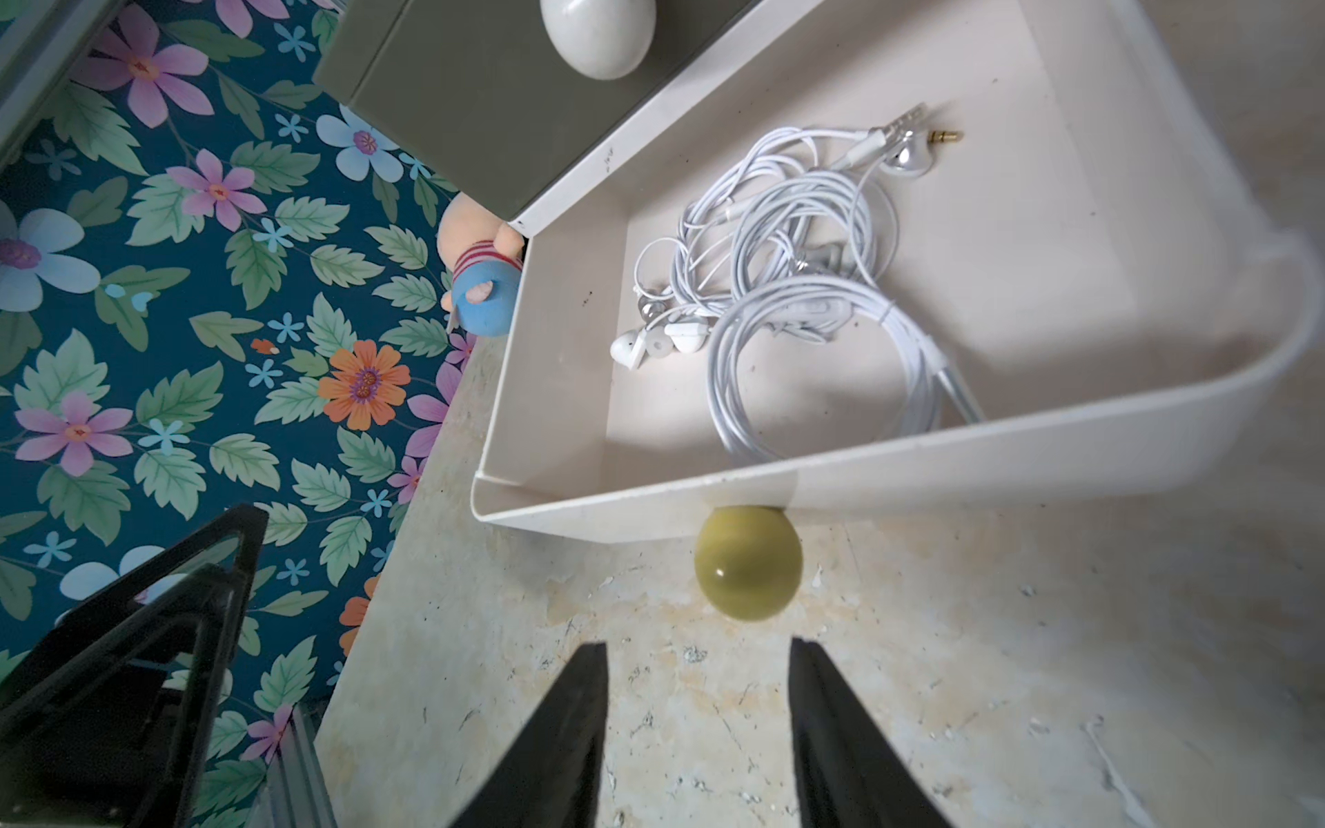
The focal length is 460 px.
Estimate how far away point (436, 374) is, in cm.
65.8
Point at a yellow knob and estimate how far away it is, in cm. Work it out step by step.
Location: (747, 563)
Endpoints: (693, 563), (803, 563)
Apparent size = 803 - 693 = 110 px
Physical size ≈ 2.7 cm
Depth = focal length × physical size / apparent size = 460 × 2.7 / 110 = 11.3 cm
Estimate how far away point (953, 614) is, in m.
0.17
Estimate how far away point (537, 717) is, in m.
0.07
